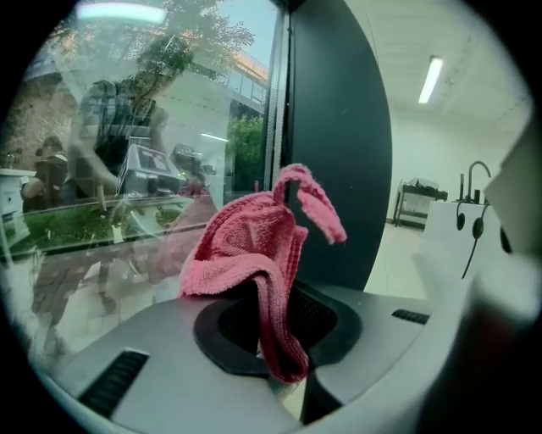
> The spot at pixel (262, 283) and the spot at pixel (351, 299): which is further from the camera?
the spot at pixel (262, 283)
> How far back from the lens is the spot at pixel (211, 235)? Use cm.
8.4 cm
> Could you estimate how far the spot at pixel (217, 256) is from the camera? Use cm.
8.1 cm
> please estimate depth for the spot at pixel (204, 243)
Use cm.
8.2 cm
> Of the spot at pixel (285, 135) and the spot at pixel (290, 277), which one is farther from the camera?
the spot at pixel (285, 135)
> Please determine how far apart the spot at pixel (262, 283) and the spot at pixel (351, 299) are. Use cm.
5.2 cm
